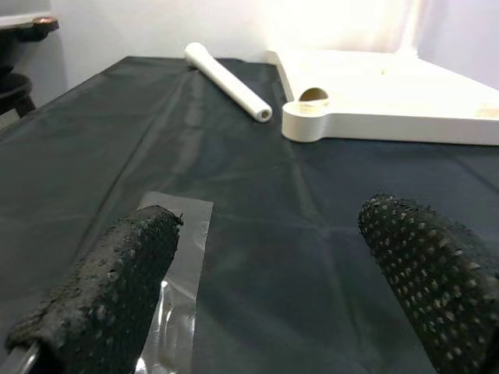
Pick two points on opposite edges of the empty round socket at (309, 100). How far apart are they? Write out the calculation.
Real size ~ 3.9 cm
Endpoints: (299, 100), (328, 100)
Size in pixels = 328 - 299 = 29 px
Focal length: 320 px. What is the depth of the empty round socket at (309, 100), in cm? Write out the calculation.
Depth = focal length * real size / size in pixels = 320 * 3.9 / 29 = 43.0 cm
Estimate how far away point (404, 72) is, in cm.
67.1
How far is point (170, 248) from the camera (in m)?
0.094
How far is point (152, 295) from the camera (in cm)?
7.8
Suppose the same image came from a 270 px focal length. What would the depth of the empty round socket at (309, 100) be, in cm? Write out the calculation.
Depth = focal length * real size / size in pixels = 270 * 3.9 / 29 = 36.3 cm
